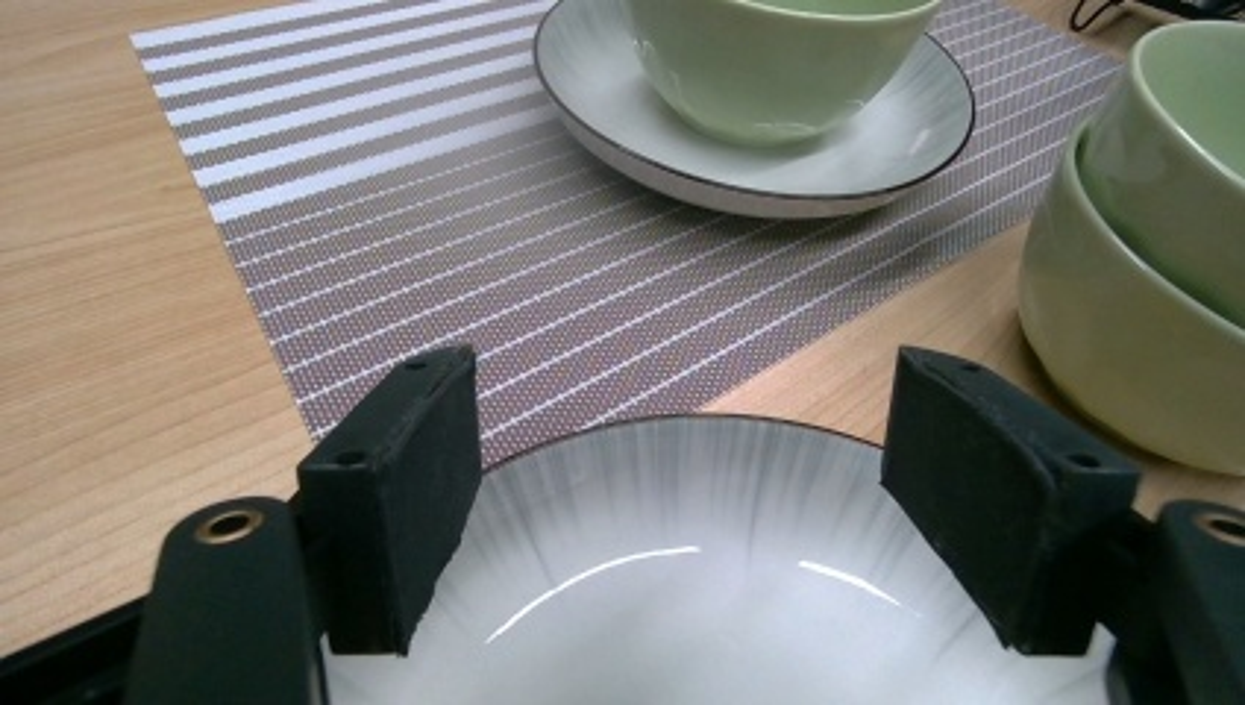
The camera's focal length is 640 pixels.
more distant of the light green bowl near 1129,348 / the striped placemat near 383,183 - the striped placemat
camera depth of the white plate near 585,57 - 28.4 cm
